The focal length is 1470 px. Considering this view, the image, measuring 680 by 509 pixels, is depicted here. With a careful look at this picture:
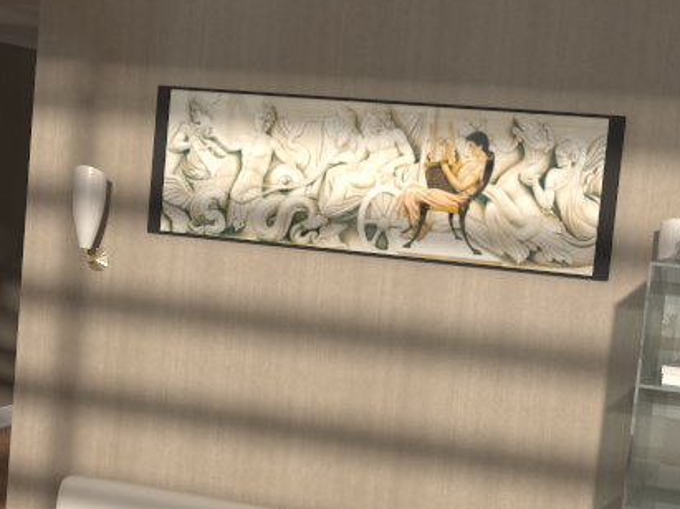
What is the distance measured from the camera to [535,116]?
4.46m

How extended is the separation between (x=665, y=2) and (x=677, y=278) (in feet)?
2.77

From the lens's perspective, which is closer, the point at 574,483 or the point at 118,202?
the point at 574,483

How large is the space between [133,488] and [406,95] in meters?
1.49

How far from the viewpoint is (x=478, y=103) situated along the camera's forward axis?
178 inches

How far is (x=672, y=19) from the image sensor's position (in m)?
4.33

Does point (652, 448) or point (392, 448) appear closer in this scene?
point (652, 448)

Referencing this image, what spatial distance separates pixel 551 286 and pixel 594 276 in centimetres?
14

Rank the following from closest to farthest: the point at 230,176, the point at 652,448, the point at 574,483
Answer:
the point at 652,448
the point at 574,483
the point at 230,176

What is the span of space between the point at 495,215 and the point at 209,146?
38.7 inches

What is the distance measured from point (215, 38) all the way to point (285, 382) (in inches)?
45.1

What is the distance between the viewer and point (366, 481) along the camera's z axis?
4.67 m

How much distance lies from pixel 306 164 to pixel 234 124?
11.2 inches

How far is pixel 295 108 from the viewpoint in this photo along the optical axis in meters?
4.71

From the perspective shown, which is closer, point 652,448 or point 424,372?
point 652,448

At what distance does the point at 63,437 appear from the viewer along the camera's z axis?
5.03 metres

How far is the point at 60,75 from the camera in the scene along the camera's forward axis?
5.01 meters

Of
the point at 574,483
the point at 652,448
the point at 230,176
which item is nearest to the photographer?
the point at 652,448

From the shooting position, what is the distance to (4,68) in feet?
28.9

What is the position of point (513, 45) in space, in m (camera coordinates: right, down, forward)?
(0.52, -0.63, 4.49)

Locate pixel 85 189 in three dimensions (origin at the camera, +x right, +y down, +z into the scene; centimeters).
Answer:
(-84, -21, 481)

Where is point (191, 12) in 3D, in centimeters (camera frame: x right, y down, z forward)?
(-49, -79, 484)

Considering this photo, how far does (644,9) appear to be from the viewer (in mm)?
4361
